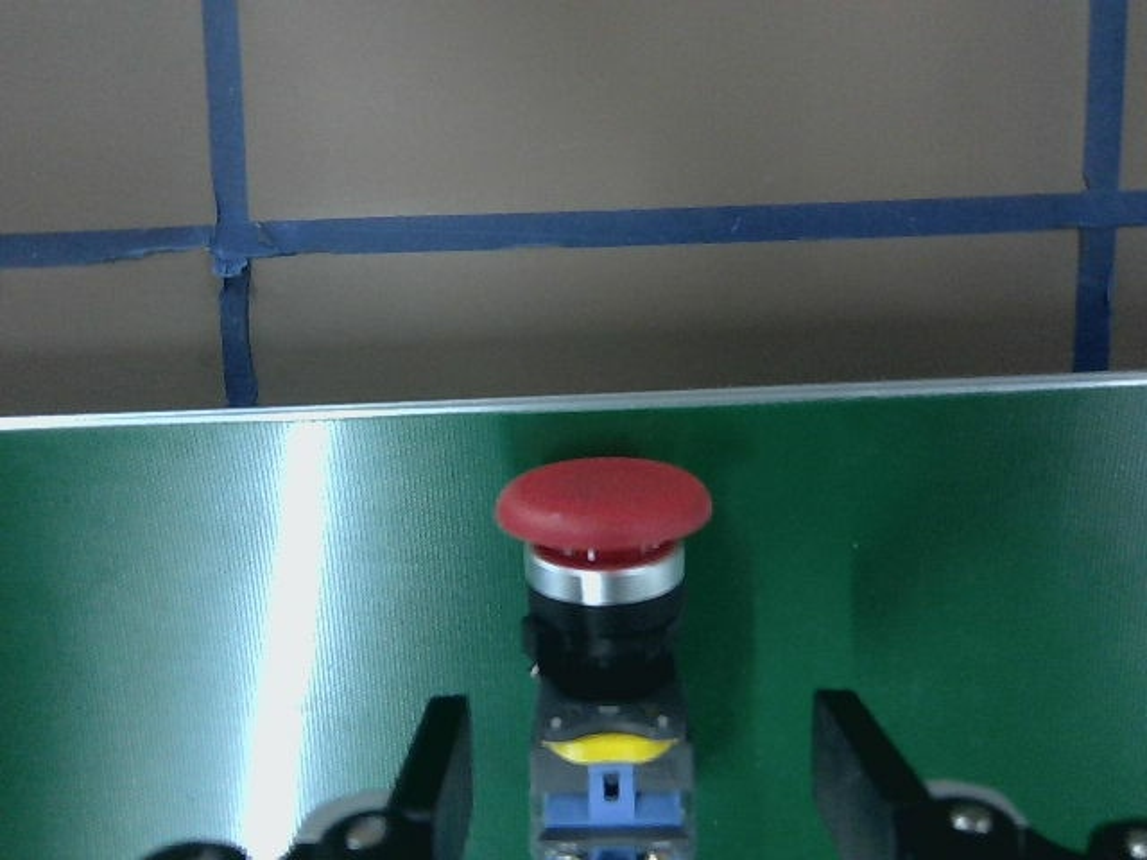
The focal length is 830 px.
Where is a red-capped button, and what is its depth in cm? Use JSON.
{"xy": [595, 502], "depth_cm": 16.0}
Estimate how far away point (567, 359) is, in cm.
24.3
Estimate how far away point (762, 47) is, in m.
0.23
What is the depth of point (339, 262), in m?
0.24
